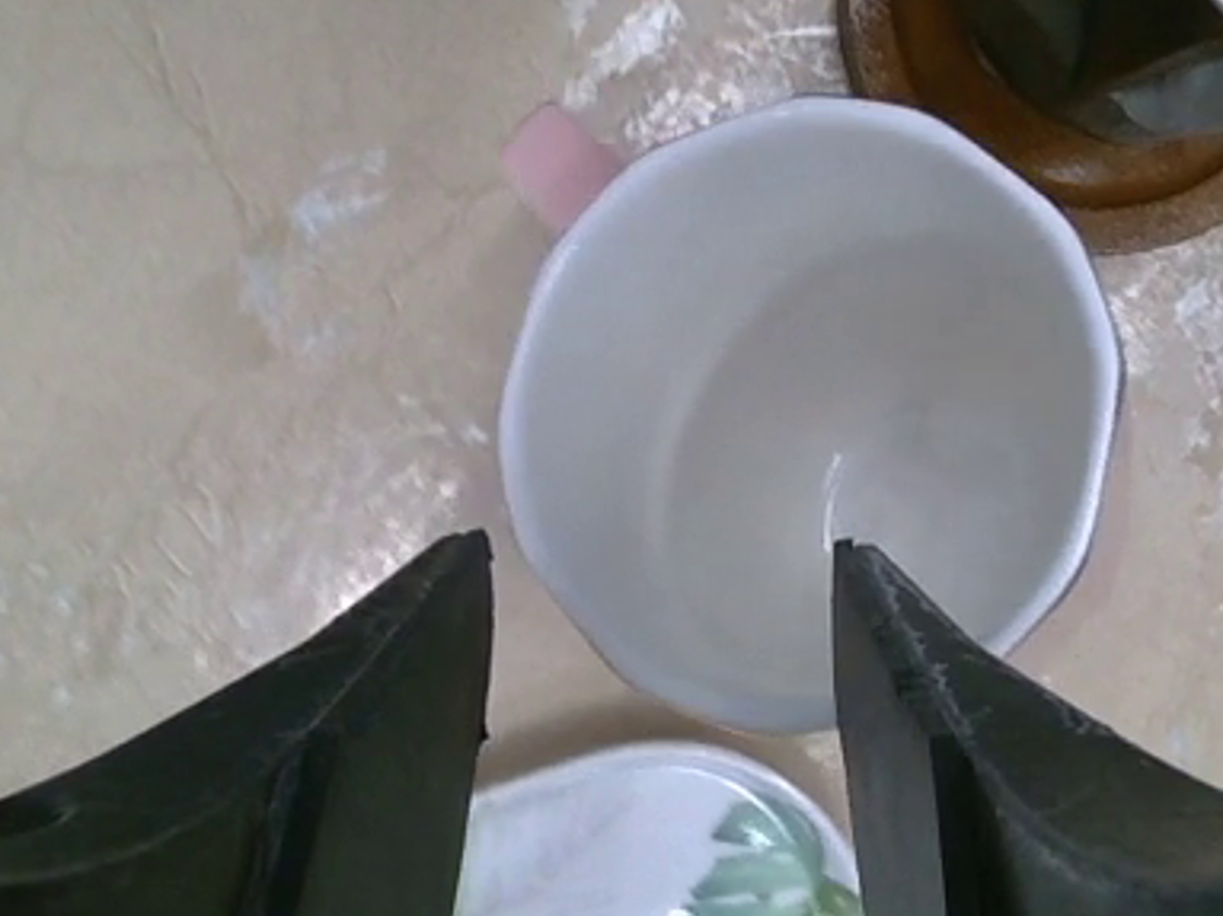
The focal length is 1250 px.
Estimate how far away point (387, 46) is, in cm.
26.0
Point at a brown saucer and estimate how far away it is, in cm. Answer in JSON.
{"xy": [1128, 196], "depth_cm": 26.4}
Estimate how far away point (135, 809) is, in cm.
7.3
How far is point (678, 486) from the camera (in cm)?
18.6
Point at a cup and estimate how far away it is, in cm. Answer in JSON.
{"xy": [815, 330], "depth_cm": 18.8}
